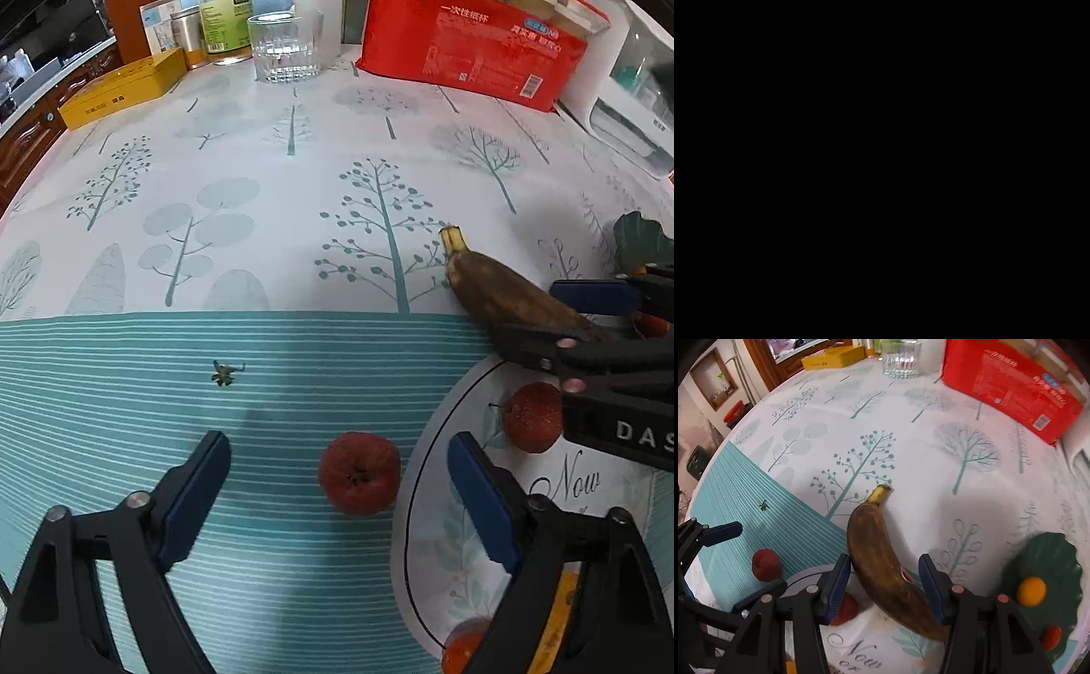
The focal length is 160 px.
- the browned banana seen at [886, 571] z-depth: 0.104 m
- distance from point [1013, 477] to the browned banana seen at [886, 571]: 0.195 m
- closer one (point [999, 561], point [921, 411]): point [999, 561]
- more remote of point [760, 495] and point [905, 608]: point [760, 495]
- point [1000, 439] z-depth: 0.184 m
